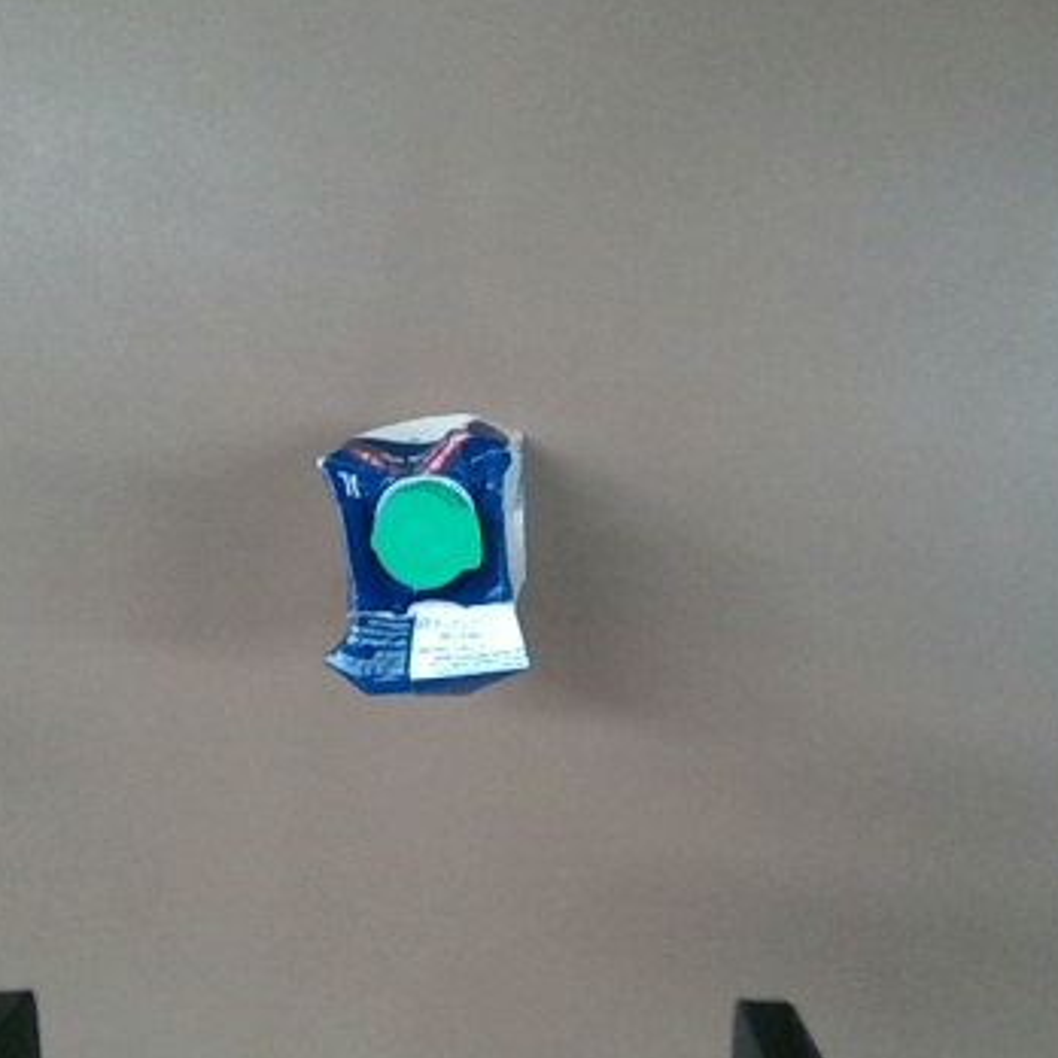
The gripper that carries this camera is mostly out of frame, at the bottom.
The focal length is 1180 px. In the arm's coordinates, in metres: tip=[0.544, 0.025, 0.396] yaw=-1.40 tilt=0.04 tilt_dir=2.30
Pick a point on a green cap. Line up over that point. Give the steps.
Green cap: at (424, 521)
Spot straight below the gripper: (458, 698)
Gap right in the picture ≈ -0.008 m
Gap up in the picture ≈ 0.057 m
Picture right, in the arm's axes = (cos(yaw), sin(yaw)) = (cos(-1.40), sin(-1.40)) = (0.170, -0.985)
Picture up, in the arm's axes = (-sin(yaw), cos(yaw)) = (0.985, 0.170)
Move = gap right · picture right + gap up · picture up = -0.008 · (0.170, -0.985) + 0.057 · (0.985, 0.170) = (0.055, 0.018) m
Target = tip + move = (0.544, 0.025) + (0.055, 0.018) = (0.599, 0.043) m
Length of the move = √(0.055² + 0.018²) = 0.058 m
Lined up before the move (within 0.02 m)? 0.058 ≥ 0.02, so no
